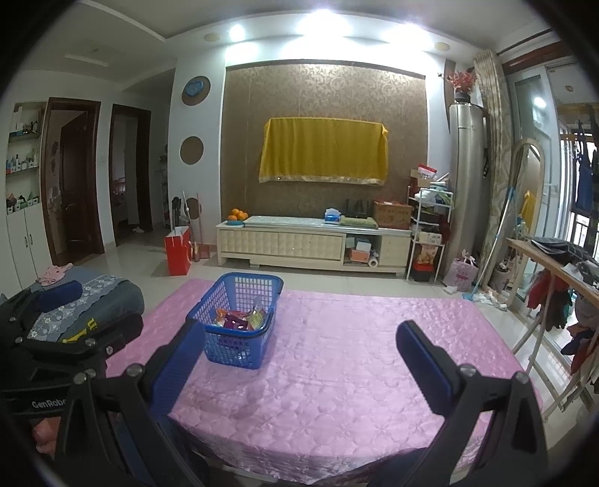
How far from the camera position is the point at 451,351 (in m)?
0.487

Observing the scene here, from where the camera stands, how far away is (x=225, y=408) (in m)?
0.352

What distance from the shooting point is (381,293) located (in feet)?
5.531

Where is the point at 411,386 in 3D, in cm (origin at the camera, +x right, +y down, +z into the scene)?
(24.6, 29.2, 40.3)

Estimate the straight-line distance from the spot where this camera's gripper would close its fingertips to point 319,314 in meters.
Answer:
0.578

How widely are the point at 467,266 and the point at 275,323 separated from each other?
179.8cm

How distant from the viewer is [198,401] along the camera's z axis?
14.02 inches

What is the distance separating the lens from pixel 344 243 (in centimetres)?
190.9

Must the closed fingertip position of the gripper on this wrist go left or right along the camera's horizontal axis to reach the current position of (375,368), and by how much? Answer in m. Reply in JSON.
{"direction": "right", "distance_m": 0.174}

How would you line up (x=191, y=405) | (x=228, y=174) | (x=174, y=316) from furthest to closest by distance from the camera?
(x=228, y=174), (x=174, y=316), (x=191, y=405)

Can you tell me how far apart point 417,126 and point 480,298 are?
169.9 cm

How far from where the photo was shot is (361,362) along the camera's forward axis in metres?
0.493

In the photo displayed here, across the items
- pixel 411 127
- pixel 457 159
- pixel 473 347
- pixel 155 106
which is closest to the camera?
pixel 473 347

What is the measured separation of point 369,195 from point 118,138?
4236mm

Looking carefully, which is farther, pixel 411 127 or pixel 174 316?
pixel 411 127

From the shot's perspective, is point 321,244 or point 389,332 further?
point 321,244

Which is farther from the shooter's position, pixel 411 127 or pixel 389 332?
pixel 411 127

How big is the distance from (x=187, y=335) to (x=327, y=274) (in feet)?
6.276

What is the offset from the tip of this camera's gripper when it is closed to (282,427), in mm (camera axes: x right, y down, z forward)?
(-33, 275, 196)

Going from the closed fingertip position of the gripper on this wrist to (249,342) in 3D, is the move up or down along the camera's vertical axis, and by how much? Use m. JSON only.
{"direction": "down", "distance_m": 0.135}

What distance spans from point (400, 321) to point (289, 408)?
0.441 metres

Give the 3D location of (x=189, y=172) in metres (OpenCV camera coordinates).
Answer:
(-1.181, -0.879, 2.141)

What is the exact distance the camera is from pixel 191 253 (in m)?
2.038

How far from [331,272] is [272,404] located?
167.6cm

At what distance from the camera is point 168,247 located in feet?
5.633

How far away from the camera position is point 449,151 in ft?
5.813

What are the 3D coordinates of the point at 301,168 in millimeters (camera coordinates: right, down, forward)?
(8, -791, 1992)
